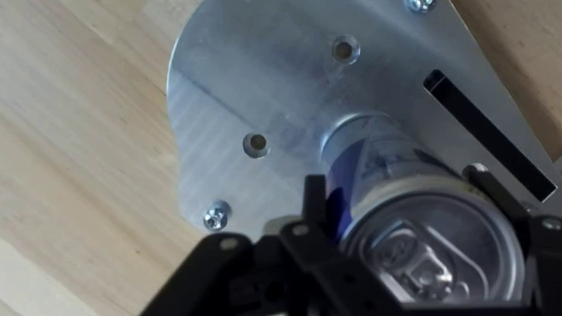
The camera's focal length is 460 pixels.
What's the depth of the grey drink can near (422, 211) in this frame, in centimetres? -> I'd say 12.5 centimetres.
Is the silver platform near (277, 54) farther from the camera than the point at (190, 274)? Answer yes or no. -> Yes
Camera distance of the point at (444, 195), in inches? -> Around 4.9 inches.
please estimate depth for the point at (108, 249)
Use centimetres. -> Somewhere near 28.4 centimetres.
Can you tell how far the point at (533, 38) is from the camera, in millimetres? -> It's about 245 millimetres away.
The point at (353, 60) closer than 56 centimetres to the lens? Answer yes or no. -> Yes
